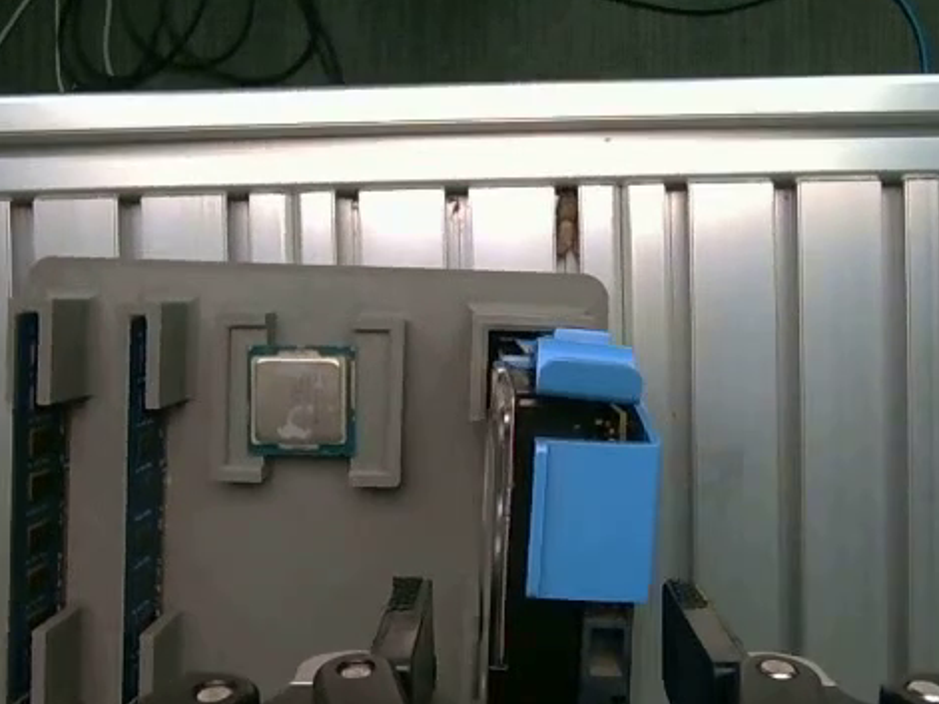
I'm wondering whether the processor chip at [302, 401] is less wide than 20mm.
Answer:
No
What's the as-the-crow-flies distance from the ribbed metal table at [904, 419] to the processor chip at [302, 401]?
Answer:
218mm
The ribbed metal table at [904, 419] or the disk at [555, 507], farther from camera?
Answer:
The ribbed metal table
